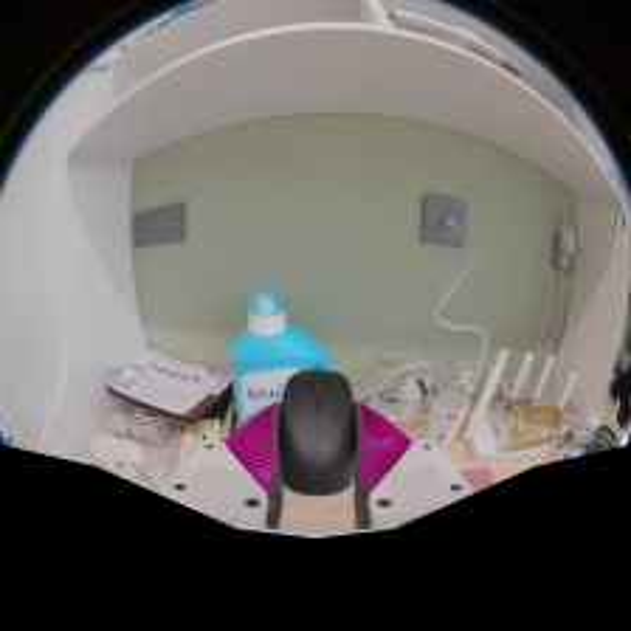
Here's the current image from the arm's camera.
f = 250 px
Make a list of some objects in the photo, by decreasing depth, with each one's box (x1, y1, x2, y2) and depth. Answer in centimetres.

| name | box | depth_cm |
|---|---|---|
| white cable | [355, 355, 448, 400] | 48.1 |
| white paper | [107, 349, 234, 414] | 45.6 |
| gray wall socket | [132, 203, 186, 248] | 44.6 |
| brown clipboard | [107, 386, 234, 425] | 40.2 |
| white cable | [358, 363, 414, 406] | 39.9 |
| gray wall socket | [423, 194, 468, 248] | 37.2 |
| blue detergent bottle | [228, 290, 330, 425] | 36.4 |
| clear plastic bag | [107, 408, 172, 448] | 33.9 |

